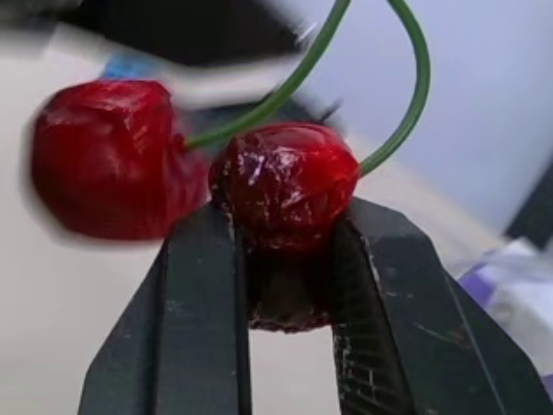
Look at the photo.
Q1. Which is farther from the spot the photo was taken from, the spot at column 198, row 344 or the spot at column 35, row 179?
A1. The spot at column 35, row 179.

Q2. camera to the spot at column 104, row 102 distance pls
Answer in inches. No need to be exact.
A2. 4 in.

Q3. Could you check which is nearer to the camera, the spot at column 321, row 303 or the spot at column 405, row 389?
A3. The spot at column 405, row 389.

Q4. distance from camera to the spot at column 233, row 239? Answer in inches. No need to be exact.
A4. 3 in.

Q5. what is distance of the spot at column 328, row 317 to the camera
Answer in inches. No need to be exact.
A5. 4 in.

